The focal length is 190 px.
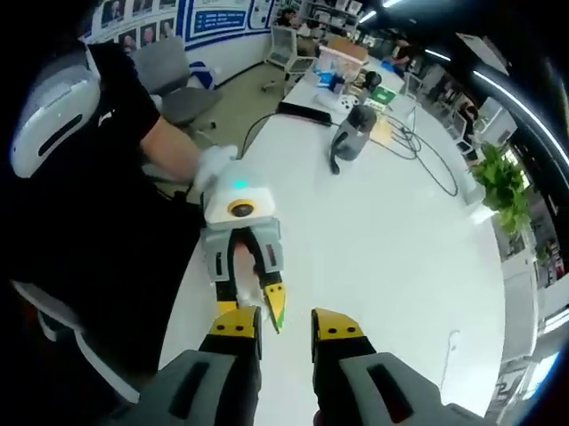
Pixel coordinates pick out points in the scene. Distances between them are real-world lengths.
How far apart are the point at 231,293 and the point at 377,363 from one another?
16.0cm

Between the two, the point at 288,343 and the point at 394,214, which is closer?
the point at 288,343

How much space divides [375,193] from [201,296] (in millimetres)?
401

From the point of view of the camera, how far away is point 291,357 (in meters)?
0.21

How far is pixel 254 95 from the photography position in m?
2.06

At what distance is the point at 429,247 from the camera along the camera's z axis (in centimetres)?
35.6

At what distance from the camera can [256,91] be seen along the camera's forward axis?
2.15 metres

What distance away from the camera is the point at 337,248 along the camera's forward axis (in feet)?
1.01

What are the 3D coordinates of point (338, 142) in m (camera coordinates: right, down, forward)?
(0.120, -0.158, 0.391)

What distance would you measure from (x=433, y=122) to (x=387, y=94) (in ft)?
3.36

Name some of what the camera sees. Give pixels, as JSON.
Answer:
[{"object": "potted plant", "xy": [502, 178]}]

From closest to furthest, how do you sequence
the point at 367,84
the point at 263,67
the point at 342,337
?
1. the point at 342,337
2. the point at 367,84
3. the point at 263,67

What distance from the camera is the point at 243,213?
0.591ft

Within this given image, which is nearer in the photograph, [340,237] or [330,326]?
[330,326]

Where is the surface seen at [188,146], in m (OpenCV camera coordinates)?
(-0.193, -0.134, 0.328)

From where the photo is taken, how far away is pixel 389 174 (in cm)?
45.2

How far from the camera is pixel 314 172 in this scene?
0.39 metres

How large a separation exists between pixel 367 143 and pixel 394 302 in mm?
443
